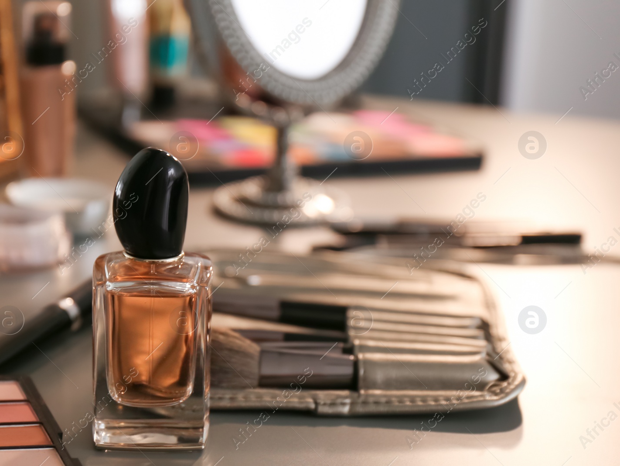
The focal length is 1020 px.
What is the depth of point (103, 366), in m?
0.39
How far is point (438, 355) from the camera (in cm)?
42.0
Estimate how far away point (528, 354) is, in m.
0.46
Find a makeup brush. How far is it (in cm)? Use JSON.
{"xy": [342, 365], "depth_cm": 41.4}
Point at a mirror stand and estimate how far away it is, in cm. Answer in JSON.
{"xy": [281, 193], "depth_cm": 64.9}
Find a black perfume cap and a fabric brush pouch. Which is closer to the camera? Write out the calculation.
Black perfume cap: pixel (152, 205), depth ~ 36.7 cm
Fabric brush pouch: pixel (379, 326), depth ~ 44.3 cm
Compare the depths: 36.7 < 44.3
Answer: black perfume cap
